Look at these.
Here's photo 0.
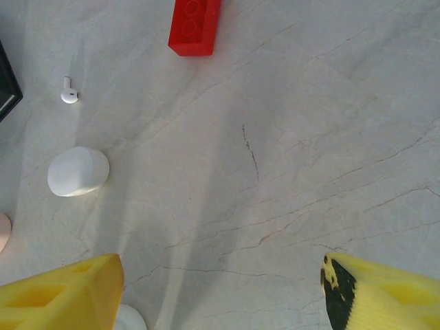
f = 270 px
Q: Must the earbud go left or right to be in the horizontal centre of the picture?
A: right
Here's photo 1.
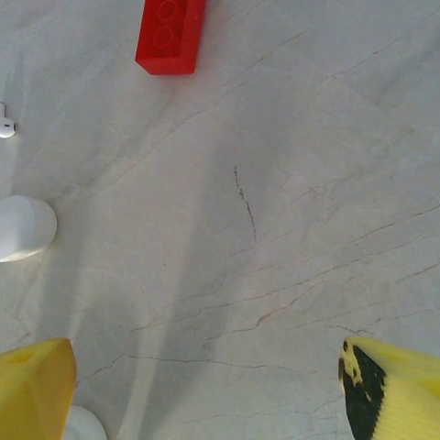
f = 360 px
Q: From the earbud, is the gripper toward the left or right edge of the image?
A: right
